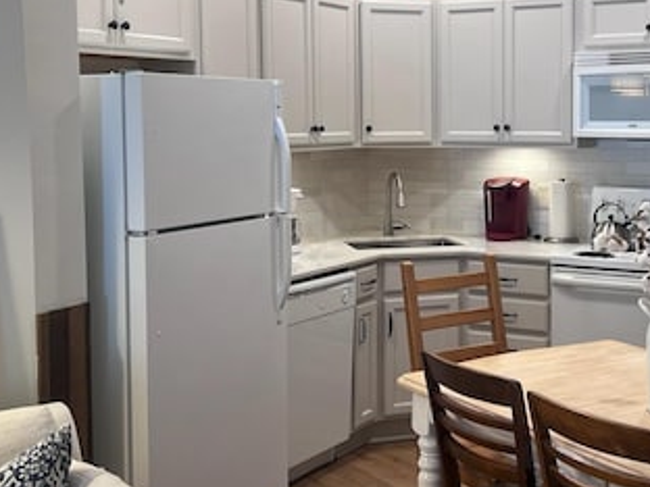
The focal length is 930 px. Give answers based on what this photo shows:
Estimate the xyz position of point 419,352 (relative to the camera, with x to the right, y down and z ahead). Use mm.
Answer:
(299, 340, 2926)

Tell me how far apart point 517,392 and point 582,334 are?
2.04 metres

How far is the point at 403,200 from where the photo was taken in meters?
5.20

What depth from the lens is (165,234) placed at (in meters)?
3.13

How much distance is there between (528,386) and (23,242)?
1.49 metres

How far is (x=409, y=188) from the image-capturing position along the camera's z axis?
520cm

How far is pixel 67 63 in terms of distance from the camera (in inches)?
114

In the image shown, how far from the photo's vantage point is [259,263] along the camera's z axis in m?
3.50

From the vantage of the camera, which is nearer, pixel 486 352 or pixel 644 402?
pixel 644 402

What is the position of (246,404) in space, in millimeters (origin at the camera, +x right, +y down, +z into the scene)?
(-271, 578, 3491)

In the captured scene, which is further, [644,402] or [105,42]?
[105,42]

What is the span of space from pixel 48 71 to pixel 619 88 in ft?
8.36

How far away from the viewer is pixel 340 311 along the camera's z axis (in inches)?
163

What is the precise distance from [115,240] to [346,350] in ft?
4.64

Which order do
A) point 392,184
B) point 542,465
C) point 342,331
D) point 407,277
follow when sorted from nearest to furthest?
1. point 542,465
2. point 407,277
3. point 342,331
4. point 392,184

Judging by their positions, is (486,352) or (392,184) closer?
(486,352)

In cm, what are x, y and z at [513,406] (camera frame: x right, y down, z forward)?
(46, 40, 226)

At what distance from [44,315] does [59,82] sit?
0.69 m

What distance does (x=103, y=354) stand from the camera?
10.4 feet

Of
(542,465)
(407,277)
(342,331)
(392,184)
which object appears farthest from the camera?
(392,184)

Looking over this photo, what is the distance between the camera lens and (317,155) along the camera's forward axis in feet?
16.0

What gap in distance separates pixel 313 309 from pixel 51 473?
190 cm

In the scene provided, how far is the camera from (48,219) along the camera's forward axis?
2.88 meters
